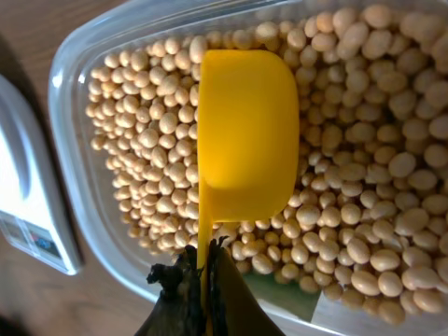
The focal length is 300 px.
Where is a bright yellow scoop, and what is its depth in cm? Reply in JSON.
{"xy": [248, 112], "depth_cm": 9.1}
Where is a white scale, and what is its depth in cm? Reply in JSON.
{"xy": [24, 200], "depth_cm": 30.0}
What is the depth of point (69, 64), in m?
0.12
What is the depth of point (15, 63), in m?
0.28
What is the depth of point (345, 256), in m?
0.10
